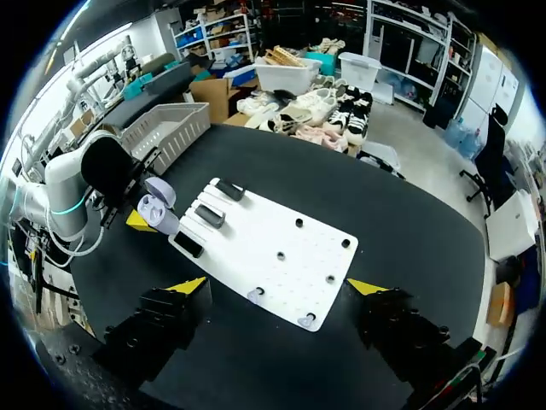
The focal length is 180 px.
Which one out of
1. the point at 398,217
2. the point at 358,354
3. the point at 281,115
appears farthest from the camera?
the point at 281,115

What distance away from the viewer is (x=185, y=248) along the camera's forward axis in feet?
0.842

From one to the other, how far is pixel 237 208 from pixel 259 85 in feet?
6.125

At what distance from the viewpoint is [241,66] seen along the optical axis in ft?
7.971

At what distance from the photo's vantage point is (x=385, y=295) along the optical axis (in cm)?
7.5

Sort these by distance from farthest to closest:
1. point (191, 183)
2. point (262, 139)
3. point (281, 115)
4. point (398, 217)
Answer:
1. point (281, 115)
2. point (262, 139)
3. point (191, 183)
4. point (398, 217)

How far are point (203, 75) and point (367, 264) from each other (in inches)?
132.88

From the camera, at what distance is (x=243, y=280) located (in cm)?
25.0

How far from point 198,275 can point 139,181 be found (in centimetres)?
17.3

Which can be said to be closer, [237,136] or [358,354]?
[358,354]

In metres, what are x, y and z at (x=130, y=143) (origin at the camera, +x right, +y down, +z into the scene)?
(-0.560, -0.273, 0.477)

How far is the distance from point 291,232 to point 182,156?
0.356 metres

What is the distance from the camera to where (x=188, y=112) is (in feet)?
1.526

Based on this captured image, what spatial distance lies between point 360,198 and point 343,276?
15.1cm

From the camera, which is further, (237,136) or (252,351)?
(237,136)

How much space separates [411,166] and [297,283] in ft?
5.728

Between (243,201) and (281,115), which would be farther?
(281,115)

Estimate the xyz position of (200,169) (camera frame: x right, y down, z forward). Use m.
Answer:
(-0.178, -0.104, 0.383)

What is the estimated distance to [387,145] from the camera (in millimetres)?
1462

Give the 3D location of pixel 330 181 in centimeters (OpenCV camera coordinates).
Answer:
(10.4, -6.4, 33.4)

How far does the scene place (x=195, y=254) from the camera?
239 mm

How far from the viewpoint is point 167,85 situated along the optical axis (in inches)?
34.40

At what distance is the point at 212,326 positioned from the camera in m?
0.224
